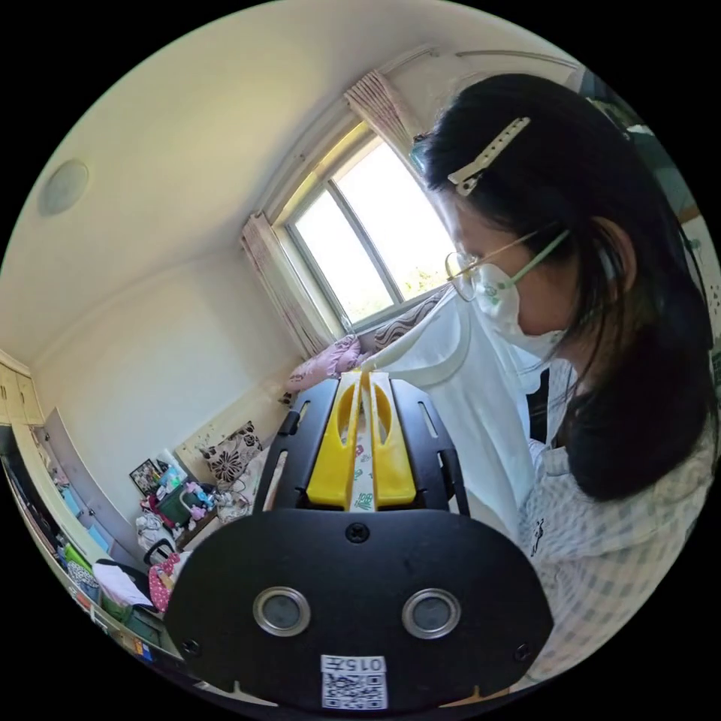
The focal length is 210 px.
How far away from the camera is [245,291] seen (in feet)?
7.614

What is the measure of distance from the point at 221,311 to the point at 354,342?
166.5cm

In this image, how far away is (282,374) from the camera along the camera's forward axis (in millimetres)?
2511

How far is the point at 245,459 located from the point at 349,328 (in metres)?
1.839

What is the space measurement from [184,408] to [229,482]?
3.138 ft

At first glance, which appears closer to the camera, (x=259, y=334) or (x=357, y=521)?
(x=357, y=521)

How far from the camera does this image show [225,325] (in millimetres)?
2167

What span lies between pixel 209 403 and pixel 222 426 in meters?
0.307

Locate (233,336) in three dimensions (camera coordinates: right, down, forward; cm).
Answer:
(-156.1, -36.7, 222.1)

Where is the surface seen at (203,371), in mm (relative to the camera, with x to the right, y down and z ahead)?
(-1830, 51, 1979)

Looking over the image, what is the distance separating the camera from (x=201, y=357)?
197.5 centimetres

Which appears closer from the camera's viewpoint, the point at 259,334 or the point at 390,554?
the point at 390,554

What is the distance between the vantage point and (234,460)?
6.114 feet

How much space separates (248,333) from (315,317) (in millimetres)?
901

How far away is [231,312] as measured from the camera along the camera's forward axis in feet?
7.266

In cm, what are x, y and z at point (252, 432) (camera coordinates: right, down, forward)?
(-125.5, 74.0, 210.4)

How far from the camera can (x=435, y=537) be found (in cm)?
4.4

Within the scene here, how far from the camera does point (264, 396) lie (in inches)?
92.38

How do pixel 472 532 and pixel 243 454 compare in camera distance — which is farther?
pixel 243 454

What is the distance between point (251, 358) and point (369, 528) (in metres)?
2.661

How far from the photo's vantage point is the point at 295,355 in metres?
2.641
